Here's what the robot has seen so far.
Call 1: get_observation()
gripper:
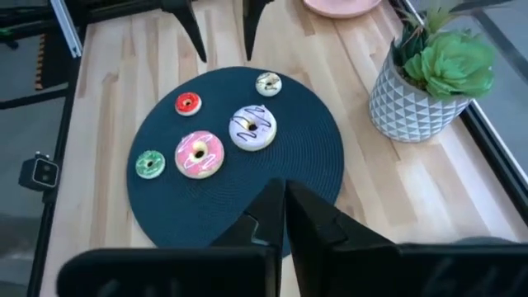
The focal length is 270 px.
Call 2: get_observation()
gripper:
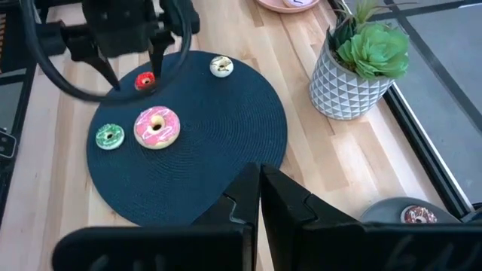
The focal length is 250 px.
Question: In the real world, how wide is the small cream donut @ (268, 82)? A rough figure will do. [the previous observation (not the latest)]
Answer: About 5 cm.

